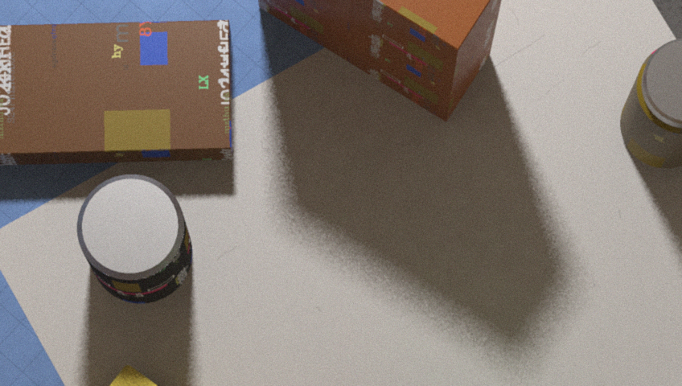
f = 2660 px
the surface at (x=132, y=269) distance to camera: 1.82 meters
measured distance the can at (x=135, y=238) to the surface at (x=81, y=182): 0.14 meters
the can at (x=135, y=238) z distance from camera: 1.82 meters
